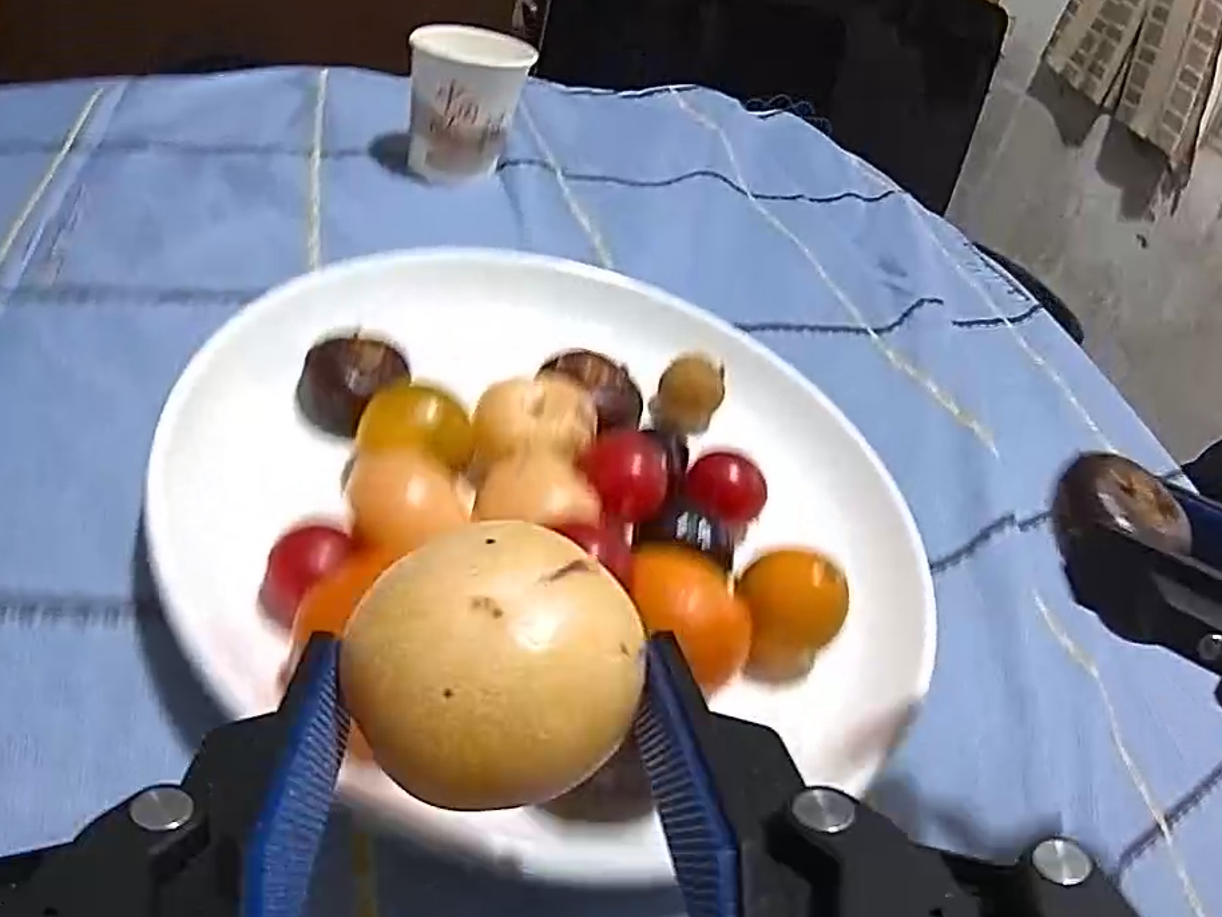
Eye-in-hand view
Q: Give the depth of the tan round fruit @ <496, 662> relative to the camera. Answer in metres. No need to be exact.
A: I'd say 0.10 m.
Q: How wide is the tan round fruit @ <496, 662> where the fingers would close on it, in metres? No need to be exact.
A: Something like 0.04 m.
